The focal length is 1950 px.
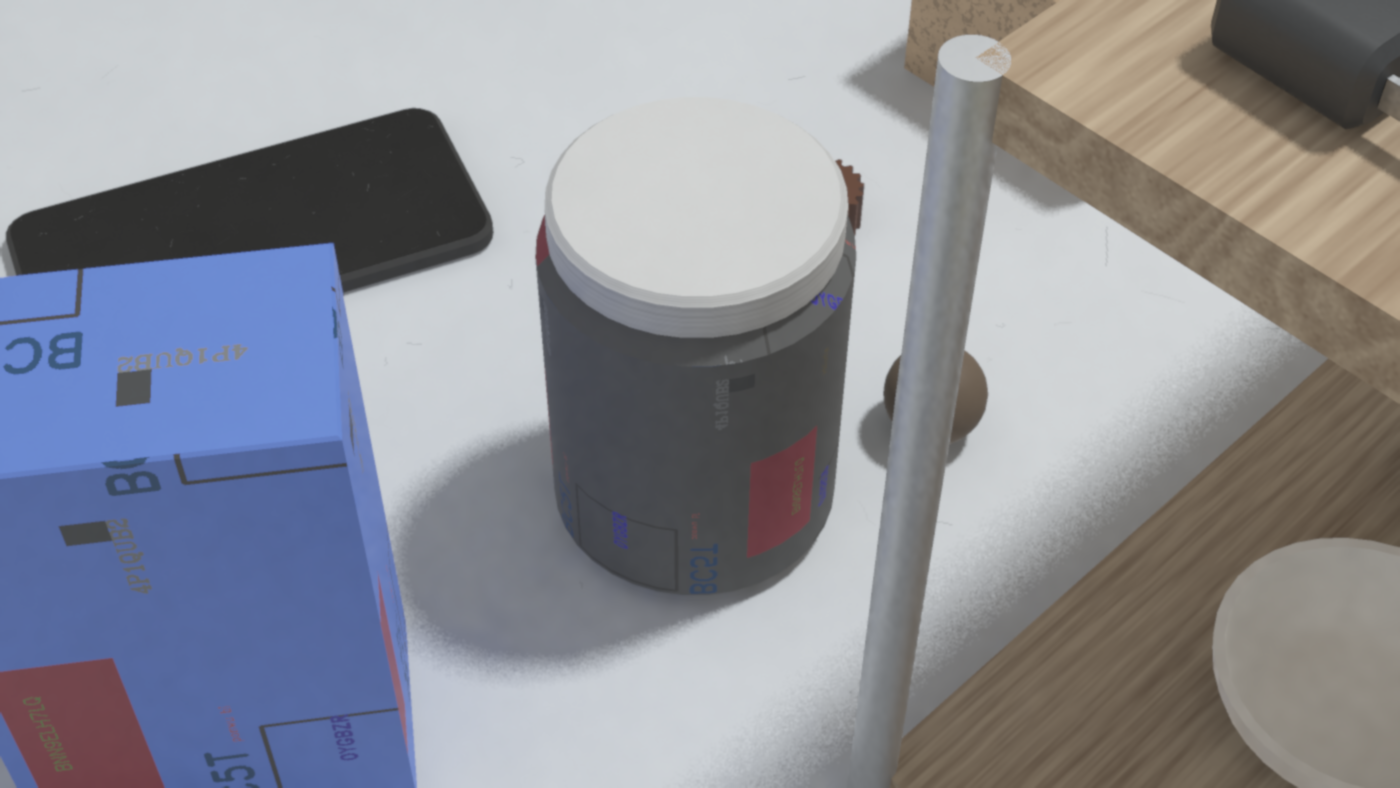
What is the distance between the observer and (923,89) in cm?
72.6

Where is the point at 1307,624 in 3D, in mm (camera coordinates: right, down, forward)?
(169, 64, 543)

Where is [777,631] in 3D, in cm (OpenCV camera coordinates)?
(2.3, 6.9, 56.8)

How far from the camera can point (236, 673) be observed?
1.544 ft

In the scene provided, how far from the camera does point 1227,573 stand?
56.4 cm

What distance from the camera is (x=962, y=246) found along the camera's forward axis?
0.366 metres

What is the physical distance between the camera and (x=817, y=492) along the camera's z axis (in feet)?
1.845

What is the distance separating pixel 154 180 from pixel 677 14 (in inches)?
8.22

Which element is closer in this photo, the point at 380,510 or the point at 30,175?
the point at 380,510

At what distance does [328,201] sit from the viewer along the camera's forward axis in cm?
67.3

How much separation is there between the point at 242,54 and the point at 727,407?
12.61 inches

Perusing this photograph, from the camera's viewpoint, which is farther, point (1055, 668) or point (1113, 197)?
point (1055, 668)

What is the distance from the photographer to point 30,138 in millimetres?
705

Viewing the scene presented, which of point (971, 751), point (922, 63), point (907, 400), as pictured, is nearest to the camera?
point (907, 400)

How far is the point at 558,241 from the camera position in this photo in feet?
1.626

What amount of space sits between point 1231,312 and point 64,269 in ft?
1.278

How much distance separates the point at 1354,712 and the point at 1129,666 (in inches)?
2.38

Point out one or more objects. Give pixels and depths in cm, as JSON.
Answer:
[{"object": "phone", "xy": [279, 199], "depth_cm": 67.3}]
